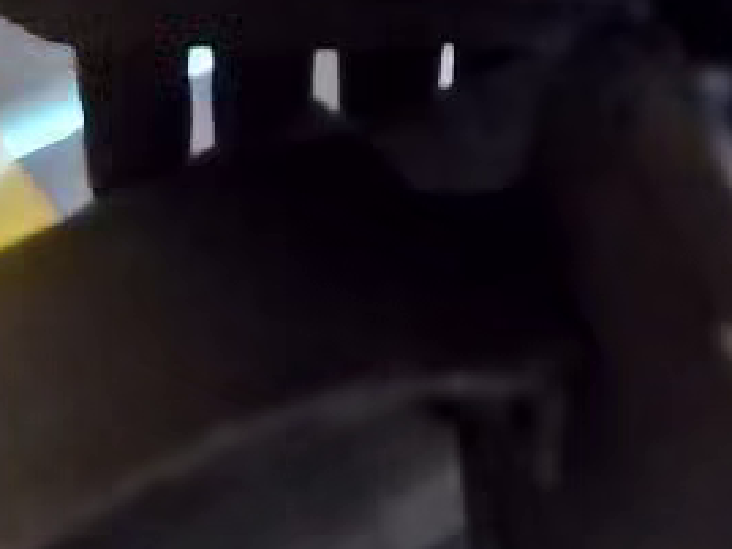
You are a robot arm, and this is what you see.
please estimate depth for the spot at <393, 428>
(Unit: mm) 70 mm
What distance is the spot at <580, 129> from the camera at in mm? 60 mm
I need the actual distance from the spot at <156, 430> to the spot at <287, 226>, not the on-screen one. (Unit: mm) 20 mm
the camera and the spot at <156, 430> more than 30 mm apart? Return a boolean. true
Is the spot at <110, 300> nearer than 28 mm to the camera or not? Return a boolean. false
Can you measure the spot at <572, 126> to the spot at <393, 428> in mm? 29 mm
